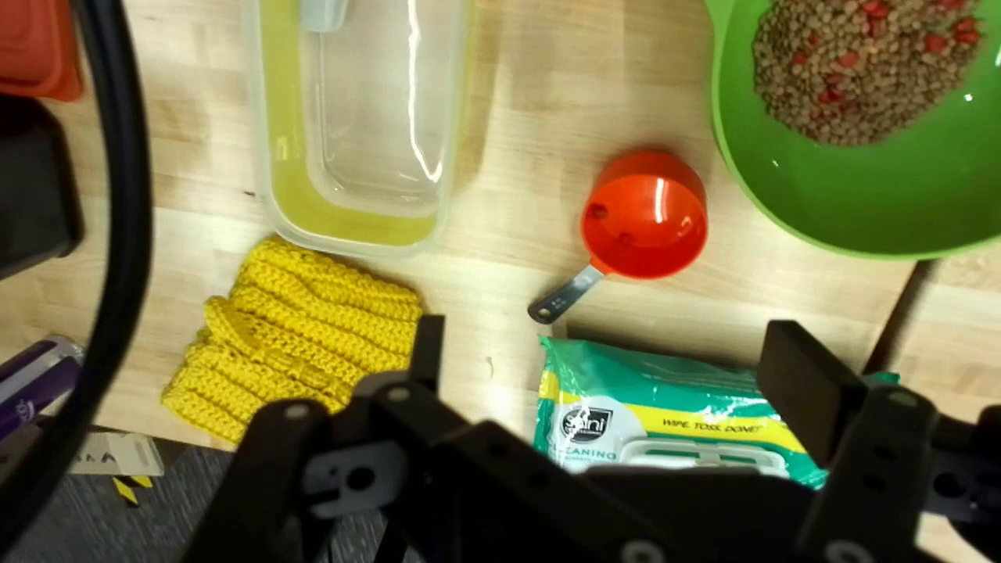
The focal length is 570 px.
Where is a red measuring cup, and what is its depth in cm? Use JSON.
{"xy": [644, 221], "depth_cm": 36.4}
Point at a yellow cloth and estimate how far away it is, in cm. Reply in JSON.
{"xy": [310, 327], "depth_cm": 42.3}
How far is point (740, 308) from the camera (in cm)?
39.3
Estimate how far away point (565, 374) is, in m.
0.39
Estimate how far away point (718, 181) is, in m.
0.36
